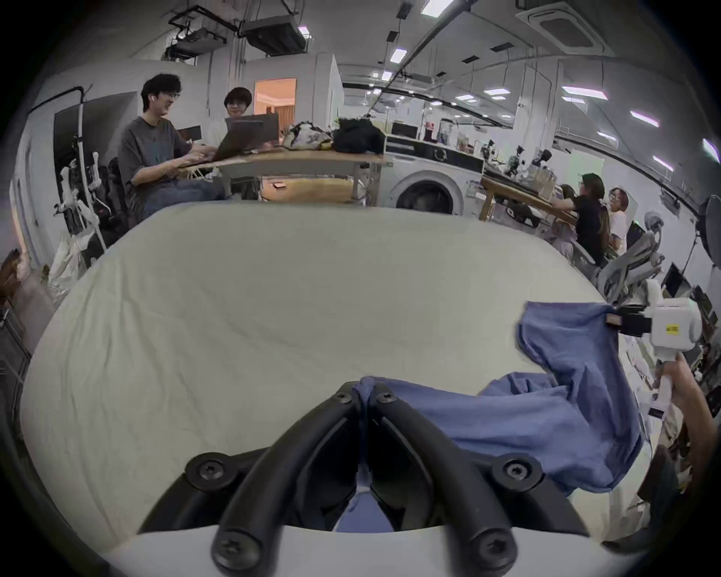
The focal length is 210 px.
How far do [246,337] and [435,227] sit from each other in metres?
0.68

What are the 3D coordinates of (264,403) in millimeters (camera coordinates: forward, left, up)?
(213, 113, -135)

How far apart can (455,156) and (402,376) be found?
1.15 meters

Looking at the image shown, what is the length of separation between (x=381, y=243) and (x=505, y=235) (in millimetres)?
646

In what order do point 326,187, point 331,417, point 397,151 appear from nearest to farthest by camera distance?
point 331,417
point 397,151
point 326,187

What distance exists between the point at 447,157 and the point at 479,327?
98.2cm

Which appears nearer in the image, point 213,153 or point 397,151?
point 213,153

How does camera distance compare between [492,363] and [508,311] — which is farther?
[508,311]

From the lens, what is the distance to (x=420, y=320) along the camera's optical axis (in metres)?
0.35

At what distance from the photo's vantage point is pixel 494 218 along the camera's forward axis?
2807mm

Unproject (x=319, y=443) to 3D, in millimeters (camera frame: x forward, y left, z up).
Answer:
(65, 16, -58)

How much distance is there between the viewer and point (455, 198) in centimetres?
109.2

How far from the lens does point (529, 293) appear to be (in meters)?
0.46

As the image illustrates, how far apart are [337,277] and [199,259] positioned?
0.34 metres

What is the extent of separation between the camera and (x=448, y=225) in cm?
74.9

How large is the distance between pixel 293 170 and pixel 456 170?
84.4 cm

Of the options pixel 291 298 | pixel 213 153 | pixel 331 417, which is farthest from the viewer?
pixel 213 153

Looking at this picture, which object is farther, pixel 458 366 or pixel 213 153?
pixel 213 153

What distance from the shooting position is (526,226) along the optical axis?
123.13 inches

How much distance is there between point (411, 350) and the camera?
0.983 ft

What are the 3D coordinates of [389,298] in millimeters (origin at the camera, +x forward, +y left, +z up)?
(382, -51, -17)

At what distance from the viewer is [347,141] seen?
2.728ft

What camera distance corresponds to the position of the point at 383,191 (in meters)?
1.06
